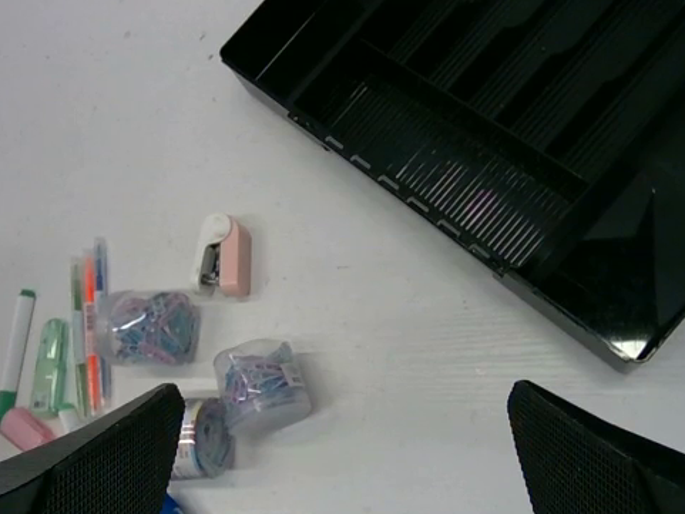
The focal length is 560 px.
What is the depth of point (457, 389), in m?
0.38
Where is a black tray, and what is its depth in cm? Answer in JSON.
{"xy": [587, 120], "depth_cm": 39.0}
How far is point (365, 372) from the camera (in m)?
0.40
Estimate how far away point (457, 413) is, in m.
0.38
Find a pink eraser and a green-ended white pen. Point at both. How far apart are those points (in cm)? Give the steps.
Pink eraser: at (27, 433), depth ≈ 46.1 cm
Green-ended white pen: at (27, 298), depth ≈ 50.3 cm
Difference in the image plane ≈ 11.6 cm
Depth difference = 50.3 - 46.1 = 4.2 cm
Straight-line distance = sqrt(difference in the image plane^2 + depth difference^2) = sqrt(11.6^2 + 4.2^2) = 12.3 cm
